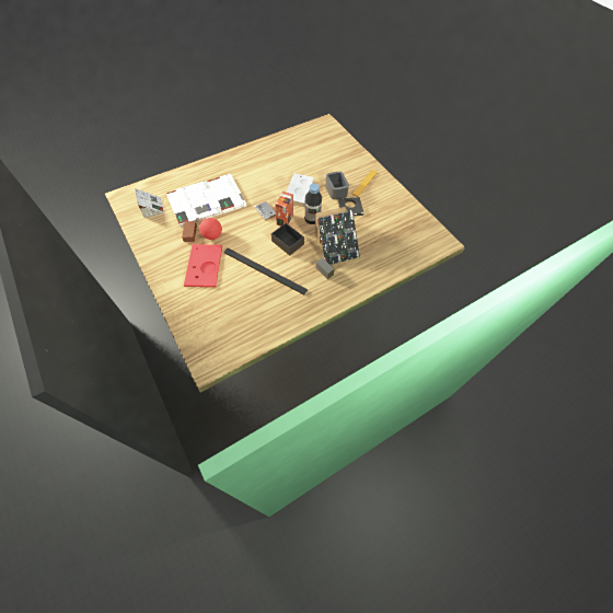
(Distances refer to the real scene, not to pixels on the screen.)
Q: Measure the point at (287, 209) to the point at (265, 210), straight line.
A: approximately 110 mm
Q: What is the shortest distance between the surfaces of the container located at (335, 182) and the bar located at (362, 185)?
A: approximately 16 mm
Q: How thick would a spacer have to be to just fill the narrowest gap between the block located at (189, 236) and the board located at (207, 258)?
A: approximately 16 mm
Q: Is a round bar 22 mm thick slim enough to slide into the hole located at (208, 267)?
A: yes
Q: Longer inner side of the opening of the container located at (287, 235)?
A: approximately 76 mm
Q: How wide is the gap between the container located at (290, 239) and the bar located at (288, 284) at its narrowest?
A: approximately 79 mm
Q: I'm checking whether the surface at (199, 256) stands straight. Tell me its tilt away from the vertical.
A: approximately 89 deg
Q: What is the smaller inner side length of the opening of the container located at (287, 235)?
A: approximately 59 mm
